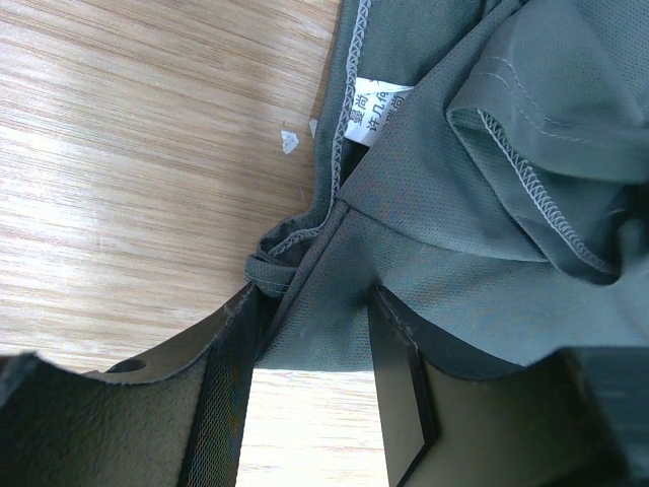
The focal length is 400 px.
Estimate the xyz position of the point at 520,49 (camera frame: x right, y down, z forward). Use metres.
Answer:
(0.066, -0.067, 0.133)

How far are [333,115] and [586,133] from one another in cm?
10.2

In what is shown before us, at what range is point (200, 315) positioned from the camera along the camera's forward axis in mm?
151

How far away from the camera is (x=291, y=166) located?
14.1 centimetres

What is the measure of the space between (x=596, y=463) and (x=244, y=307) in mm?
99

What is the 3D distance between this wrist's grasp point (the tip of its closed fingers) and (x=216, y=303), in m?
0.04

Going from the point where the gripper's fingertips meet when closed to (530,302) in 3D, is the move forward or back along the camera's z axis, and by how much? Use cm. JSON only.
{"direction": "forward", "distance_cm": 2.3}

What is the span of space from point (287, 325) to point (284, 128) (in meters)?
0.07

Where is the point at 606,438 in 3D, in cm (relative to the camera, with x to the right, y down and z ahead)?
(2.4, 1.6, 3.3)

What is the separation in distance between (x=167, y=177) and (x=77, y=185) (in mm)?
28

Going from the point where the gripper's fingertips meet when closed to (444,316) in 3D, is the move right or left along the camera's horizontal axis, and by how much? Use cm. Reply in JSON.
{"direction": "right", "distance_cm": 5.2}

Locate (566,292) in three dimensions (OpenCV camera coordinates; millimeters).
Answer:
(107, 21, 175)

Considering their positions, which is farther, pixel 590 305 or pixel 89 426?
pixel 590 305

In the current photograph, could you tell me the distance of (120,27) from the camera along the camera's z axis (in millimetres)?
115

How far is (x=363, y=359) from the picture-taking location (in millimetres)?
160

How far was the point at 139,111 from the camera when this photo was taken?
0.12 m

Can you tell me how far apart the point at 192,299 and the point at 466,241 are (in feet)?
0.34

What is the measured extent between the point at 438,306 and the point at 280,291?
0.213 feet

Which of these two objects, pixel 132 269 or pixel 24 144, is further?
pixel 132 269

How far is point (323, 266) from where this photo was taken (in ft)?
0.44

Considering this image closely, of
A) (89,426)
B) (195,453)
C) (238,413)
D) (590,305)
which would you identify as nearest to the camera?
(89,426)

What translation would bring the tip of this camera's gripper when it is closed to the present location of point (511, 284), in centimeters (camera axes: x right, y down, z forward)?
(8.1, -0.2, 1.7)

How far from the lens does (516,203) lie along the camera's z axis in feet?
0.51

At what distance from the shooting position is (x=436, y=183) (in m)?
0.14

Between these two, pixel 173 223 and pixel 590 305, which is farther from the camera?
pixel 590 305

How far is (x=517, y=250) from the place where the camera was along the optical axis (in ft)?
0.53

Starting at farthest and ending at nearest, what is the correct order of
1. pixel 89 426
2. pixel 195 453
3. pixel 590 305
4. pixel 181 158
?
pixel 590 305, pixel 181 158, pixel 195 453, pixel 89 426
